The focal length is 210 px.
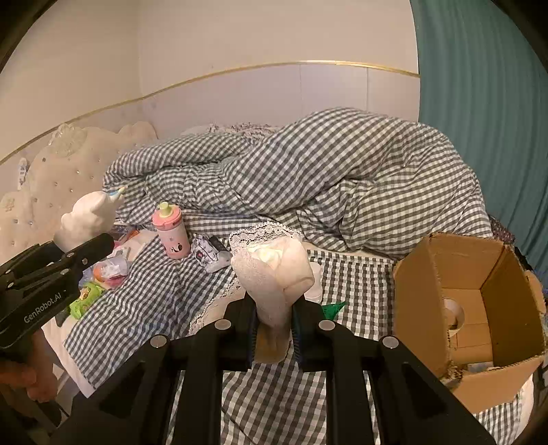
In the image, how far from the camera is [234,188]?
521 mm

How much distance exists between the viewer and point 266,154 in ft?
1.517

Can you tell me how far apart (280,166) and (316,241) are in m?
0.213

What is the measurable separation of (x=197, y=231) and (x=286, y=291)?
21.92 inches

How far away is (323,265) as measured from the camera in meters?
0.490

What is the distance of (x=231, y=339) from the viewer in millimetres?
71

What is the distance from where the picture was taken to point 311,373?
287mm

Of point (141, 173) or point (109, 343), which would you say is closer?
point (109, 343)

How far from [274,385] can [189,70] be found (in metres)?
1.748

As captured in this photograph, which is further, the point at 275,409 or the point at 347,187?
the point at 347,187

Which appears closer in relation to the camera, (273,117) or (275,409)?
(275,409)

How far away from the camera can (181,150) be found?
1.923ft

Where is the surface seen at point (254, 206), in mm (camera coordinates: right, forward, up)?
(-49, 530, 58)

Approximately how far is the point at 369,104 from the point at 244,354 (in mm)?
1322

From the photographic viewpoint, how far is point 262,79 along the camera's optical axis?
1.069 m

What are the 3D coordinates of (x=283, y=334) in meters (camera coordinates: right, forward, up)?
(0.005, 0.101, -0.055)

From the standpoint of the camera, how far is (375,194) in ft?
1.412
